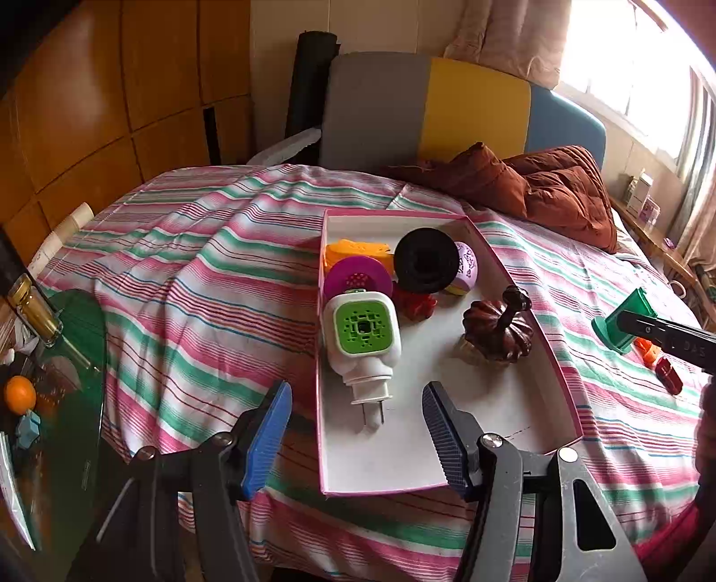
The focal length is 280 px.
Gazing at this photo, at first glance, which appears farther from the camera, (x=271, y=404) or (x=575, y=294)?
(x=575, y=294)

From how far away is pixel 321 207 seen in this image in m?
0.387

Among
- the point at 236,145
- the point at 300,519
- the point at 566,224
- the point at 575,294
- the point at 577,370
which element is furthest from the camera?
the point at 236,145

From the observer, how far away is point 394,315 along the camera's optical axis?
0.606 ft

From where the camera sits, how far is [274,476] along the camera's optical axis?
147 millimetres

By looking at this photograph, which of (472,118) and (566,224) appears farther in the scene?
(472,118)

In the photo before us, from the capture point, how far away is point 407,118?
0.780 m

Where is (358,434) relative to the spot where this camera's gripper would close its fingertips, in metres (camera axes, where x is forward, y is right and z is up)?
(0.043, 0.002, -0.047)

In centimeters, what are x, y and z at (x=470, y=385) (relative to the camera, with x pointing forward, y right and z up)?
(20.0, 9.1, -5.8)

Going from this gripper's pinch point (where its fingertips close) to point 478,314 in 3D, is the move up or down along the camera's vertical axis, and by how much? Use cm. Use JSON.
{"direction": "up", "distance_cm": 3.3}

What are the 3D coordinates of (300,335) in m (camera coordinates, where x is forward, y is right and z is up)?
(0.231, -0.047, -0.020)

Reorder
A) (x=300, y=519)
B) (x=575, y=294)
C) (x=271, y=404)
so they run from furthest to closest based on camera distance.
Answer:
(x=575, y=294)
(x=300, y=519)
(x=271, y=404)

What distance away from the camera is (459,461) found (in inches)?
2.76

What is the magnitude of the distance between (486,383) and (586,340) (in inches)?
6.79

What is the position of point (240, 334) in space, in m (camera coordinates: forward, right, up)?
(0.229, -0.103, -0.019)

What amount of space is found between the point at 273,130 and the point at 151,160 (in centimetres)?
70.4

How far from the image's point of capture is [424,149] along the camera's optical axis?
2.740 feet

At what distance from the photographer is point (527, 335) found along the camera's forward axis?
195 millimetres

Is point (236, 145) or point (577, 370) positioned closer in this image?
point (577, 370)

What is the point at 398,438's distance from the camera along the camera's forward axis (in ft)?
0.564

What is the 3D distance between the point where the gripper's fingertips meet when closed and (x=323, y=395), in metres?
0.069

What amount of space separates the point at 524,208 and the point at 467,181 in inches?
4.52

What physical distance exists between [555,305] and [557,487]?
0.295 m

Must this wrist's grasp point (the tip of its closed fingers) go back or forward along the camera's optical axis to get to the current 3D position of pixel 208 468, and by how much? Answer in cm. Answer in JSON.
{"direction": "back", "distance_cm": 7.1}

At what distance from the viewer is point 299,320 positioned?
24.3 cm

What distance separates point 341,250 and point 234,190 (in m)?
0.304

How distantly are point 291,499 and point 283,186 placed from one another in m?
0.461
